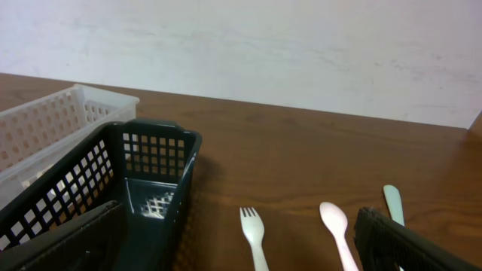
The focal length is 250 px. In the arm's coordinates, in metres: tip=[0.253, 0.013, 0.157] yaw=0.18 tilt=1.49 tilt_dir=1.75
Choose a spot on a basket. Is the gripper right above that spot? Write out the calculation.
Basket: pixel (128, 165)
Spot straight below the gripper: below the picture
Gap right in the picture: about -0.147 m
Gap up in the picture: about 0.202 m
Picture right, in the arm's axes = (cos(yaw), sin(yaw)) = (cos(0.18), sin(0.18)) = (0.984, 0.179)
Picture up, in the arm's axes = (-sin(yaw), cos(yaw)) = (-0.179, 0.984)
Move = gap right * picture right + gap up * picture up = -0.147 * (0.984, 0.179) + 0.202 * (-0.179, 0.984) = (-0.181, 0.172) m
Goal = tip + move = (0.253, 0.013) + (-0.181, 0.172) = (0.072, 0.185) m
Length of the move = sqrt((-0.181)^2 + 0.172^2) = 0.250 m
Lined up (within 0.02 m)? 0.250 >= 0.02, so no
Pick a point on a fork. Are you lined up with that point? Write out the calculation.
Fork: pixel (251, 223)
Spot straight below the gripper: below the picture
Gap right in the picture: about 0.021 m
Gap up in the picture: about 0.136 m
Picture right, in the arm's axes = (cos(yaw), sin(yaw)) = (cos(0.18), sin(0.18)) = (0.984, 0.179)
Picture up, in the arm's axes = (-sin(yaw), cos(yaw)) = (-0.179, 0.984)
Move = gap right * picture right + gap up * picture up = 0.021 * (0.984, 0.179) + 0.136 * (-0.179, 0.984) = (-0.004, 0.138) m
Goal = tip + move = (0.253, 0.013) + (-0.004, 0.138) = (0.249, 0.151) m
Length of the move = sqrt((-0.004)^2 + 0.138^2) = 0.138 m
Lined up (within 0.02 m)? 0.138 >= 0.02, so no
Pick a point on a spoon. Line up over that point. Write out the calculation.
Spoon: pixel (334, 217)
Spot straight below the gripper: below the picture
Gap right in the picture: about 0.125 m
Gap up in the picture: about 0.153 m
Picture right, in the arm's axes = (cos(yaw), sin(yaw)) = (cos(0.18), sin(0.18)) = (0.984, 0.179)
Picture up, in the arm's axes = (-sin(yaw), cos(yaw)) = (-0.179, 0.984)
Move = gap right * picture right + gap up * picture up = 0.125 * (0.984, 0.179) + 0.153 * (-0.179, 0.984) = (0.096, 0.173) m
Goal = tip + move = (0.253, 0.013) + (0.096, 0.173) = (0.349, 0.186) m
Length of the move = sqrt(0.096^2 + 0.173^2) = 0.198 m
Lined up already (within 0.02 m)? 0.198 >= 0.02, so no
